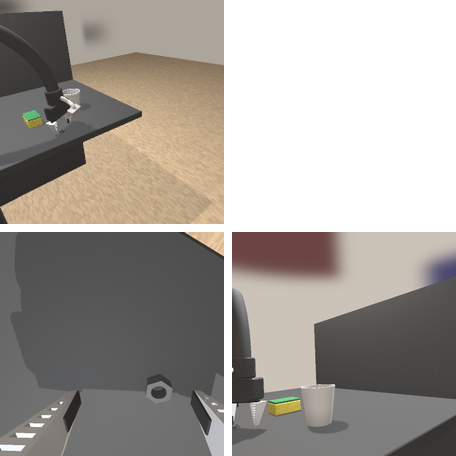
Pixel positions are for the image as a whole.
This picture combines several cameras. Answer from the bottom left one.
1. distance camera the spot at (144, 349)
92 millimeters
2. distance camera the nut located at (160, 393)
97 millimeters
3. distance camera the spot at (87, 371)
106 millimeters
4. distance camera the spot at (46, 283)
89 millimeters
